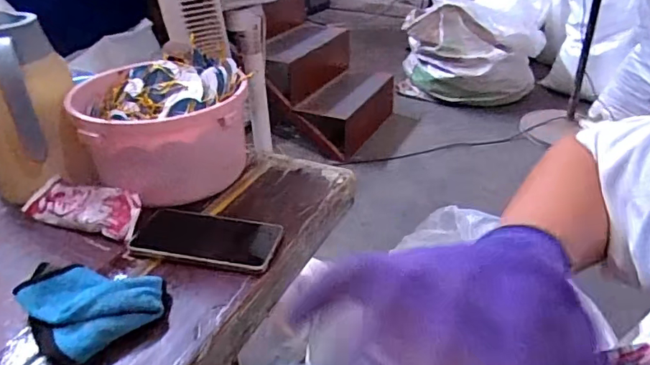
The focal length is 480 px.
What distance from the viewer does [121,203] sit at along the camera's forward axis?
24.10 inches

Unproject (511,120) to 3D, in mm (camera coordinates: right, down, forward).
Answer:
(983, -327, 2493)

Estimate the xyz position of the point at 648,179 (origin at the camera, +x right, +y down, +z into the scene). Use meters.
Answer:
(0.221, -0.002, 0.319)

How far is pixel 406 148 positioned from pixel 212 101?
166.9cm

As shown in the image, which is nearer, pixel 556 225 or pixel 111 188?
pixel 556 225

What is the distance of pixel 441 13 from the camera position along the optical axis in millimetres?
2527

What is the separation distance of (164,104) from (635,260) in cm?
54.5

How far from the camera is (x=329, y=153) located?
2.206m

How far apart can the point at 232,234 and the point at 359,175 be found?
1.461 meters

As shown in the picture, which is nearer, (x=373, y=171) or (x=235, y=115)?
(x=235, y=115)

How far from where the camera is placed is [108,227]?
59.4 cm

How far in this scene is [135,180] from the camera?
2.033 ft

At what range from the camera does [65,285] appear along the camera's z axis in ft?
1.644

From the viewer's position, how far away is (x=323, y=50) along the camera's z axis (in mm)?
2304

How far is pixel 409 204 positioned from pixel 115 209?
1.534m

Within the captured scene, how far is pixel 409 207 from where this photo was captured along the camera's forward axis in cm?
200.8

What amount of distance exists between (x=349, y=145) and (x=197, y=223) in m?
1.680

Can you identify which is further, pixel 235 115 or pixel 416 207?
pixel 416 207

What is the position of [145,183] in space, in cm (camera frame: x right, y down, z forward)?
(-22.5, 0.0, 62.3)

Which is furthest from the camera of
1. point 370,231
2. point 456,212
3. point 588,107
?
point 588,107

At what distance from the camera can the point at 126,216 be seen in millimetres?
600

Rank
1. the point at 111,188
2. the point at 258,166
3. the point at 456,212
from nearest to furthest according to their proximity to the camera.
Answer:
1. the point at 111,188
2. the point at 258,166
3. the point at 456,212

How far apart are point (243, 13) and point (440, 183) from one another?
1.340 m
